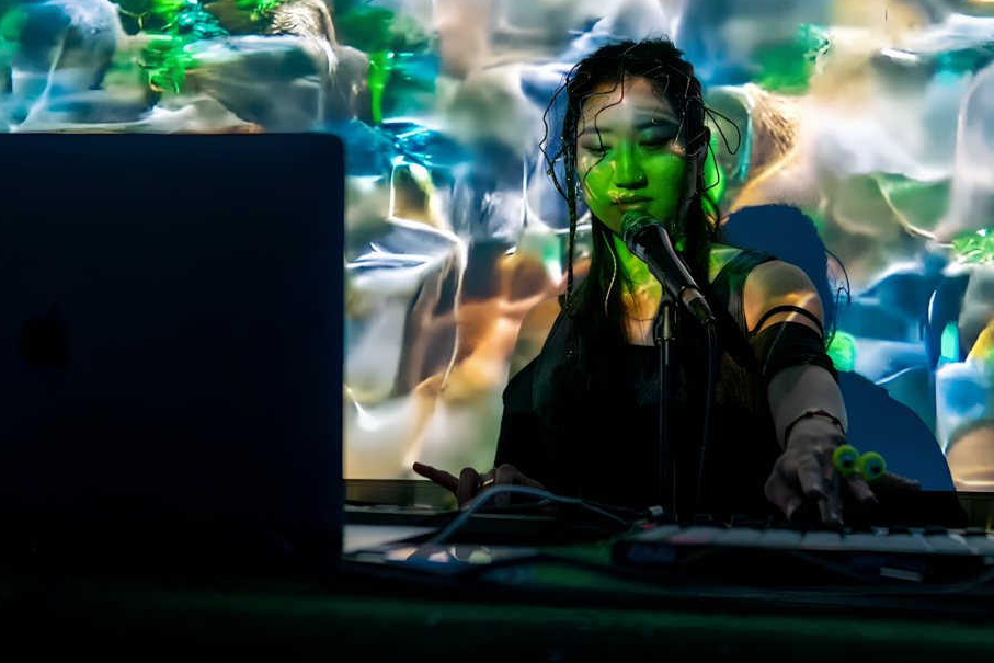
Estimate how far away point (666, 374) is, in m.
0.936
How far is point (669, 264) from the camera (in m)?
0.895
